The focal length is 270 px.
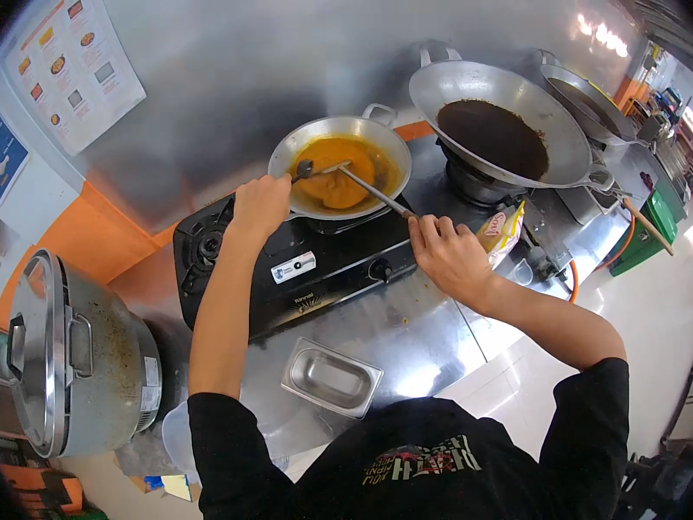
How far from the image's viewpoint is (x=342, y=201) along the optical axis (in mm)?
557

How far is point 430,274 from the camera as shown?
0.316 m

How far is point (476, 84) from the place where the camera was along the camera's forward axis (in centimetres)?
61.7

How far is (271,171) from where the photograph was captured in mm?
526

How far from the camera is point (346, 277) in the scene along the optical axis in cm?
55.7

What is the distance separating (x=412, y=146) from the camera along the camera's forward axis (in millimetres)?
931

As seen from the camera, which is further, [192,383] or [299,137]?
[299,137]

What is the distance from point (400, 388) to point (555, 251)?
522 mm

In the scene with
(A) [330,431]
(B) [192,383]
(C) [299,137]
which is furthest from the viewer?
(C) [299,137]

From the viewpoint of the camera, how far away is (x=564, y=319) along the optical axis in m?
0.236

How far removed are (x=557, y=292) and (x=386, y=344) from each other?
523mm

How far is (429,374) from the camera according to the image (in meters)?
0.531

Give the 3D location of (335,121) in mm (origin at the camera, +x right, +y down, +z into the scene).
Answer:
(-28, -329, 575)

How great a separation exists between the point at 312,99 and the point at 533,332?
3.292ft

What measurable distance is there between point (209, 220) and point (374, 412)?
0.586 metres

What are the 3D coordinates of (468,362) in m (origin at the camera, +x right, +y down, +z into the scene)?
(0.277, 0.235, 0.531)

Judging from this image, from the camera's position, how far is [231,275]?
0.988 ft

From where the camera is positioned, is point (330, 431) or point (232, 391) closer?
point (232, 391)

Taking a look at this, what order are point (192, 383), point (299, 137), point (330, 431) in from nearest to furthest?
point (192, 383), point (330, 431), point (299, 137)

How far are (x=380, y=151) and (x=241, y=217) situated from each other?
0.368 meters

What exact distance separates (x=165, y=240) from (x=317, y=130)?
2.013 ft

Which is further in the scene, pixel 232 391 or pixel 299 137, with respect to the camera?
pixel 299 137

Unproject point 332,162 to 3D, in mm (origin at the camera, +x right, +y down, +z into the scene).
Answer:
(-32, -228, 598)
